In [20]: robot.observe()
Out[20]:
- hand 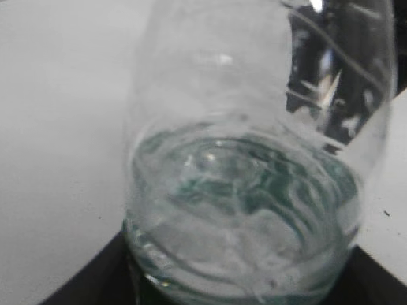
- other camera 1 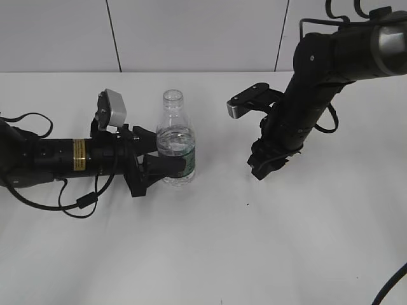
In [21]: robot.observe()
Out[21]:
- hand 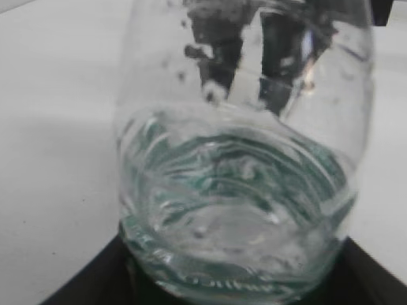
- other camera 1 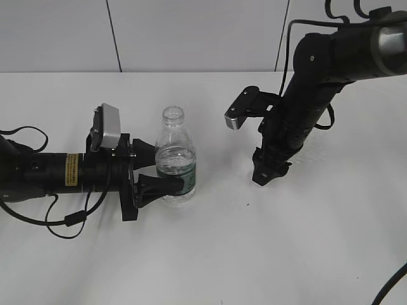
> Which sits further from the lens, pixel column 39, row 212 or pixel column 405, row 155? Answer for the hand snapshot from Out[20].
pixel column 405, row 155
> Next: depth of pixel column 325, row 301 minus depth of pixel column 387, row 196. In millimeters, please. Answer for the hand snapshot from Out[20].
-143
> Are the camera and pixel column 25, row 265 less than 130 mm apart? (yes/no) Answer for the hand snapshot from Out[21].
No.
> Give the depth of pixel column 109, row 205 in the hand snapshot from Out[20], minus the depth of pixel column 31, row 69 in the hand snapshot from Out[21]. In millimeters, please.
-170
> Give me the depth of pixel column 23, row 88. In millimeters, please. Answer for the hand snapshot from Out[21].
355
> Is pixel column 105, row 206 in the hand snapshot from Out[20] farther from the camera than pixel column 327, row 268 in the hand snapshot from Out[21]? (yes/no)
Yes.
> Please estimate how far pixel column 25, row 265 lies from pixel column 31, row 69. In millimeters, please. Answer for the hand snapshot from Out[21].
263
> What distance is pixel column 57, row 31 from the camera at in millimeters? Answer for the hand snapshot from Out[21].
487
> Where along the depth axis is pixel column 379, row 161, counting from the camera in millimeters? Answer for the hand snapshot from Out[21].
287
